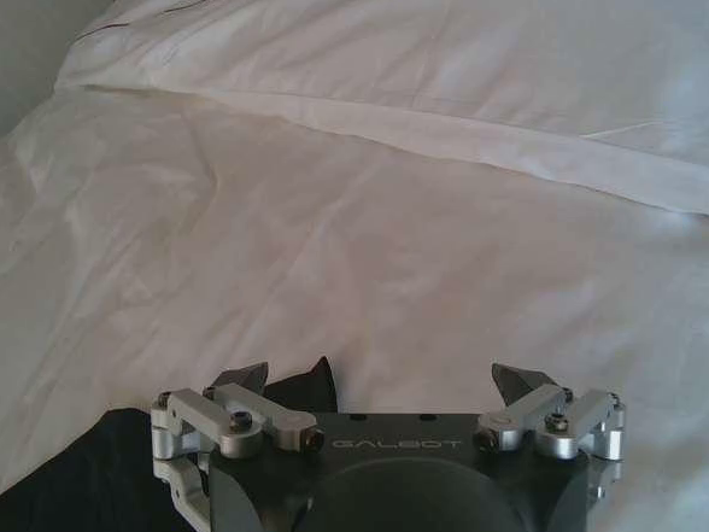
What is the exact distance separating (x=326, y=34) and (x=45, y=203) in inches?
21.48

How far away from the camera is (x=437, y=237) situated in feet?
1.052

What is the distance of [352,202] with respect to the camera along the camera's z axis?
0.386 m

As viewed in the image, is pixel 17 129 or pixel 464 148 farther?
pixel 17 129

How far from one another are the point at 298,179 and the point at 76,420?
0.287 metres

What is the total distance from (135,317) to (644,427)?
0.415 meters

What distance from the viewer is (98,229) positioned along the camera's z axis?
59.6cm

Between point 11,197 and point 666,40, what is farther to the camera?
point 11,197

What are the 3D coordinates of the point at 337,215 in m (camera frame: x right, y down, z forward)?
(-0.014, -0.041, 0.387)

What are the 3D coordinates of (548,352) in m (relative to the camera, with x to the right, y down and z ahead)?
(0.098, 0.044, 0.238)

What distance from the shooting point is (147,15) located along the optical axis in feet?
2.795

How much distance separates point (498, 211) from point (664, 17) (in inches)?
5.36

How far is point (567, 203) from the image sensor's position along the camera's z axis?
27.9 centimetres

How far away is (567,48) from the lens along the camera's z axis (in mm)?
282

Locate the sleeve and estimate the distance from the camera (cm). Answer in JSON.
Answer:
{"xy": [306, 384], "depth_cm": 30.7}

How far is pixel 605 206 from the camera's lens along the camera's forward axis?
266mm

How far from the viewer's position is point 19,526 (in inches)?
13.81
